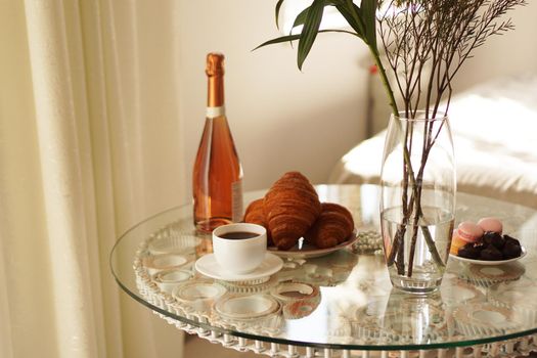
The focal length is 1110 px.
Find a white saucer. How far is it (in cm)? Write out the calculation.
Pixel: (221, 273)
Opposite edges: (195, 268), (280, 268)
Size in pixels = 280 − 195 = 85 px
Real size ≈ 13.2 cm
Depth = focal length × real size / size in pixels = 1110 × 13.2 / 85 = 172.4 cm
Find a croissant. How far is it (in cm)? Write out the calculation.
Pixel: (291, 209)
Opposite edges: (282, 249), (298, 172)
Size in pixels = √((298 − 282)² + (249 − 172)²) = 79 px
Real size ≈ 12.6 cm
Depth = focal length × real size / size in pixels = 1110 × 12.6 / 79 = 177.0 cm
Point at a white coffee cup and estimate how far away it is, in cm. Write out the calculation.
Pixel: (239, 247)
Opposite edges: (213, 249), (266, 245)
Size in pixels = √((266 − 213)² + (249 − 245)²) = 53 px
Real size ≈ 8.1 cm
Depth = focal length × real size / size in pixels = 1110 × 8.1 / 53 = 169.6 cm
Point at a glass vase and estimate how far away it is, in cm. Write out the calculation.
Pixel: (417, 199)
Opposite edges: (415, 292), (419, 112)
Size in pixels = √((419 − 415)² + (292 − 112)²) = 180 px
Real size ≈ 26.5 cm
Depth = focal length × real size / size in pixels = 1110 × 26.5 / 180 = 163.4 cm
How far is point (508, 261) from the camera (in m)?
1.744
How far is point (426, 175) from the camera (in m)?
1.629
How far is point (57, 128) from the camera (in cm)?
189.4
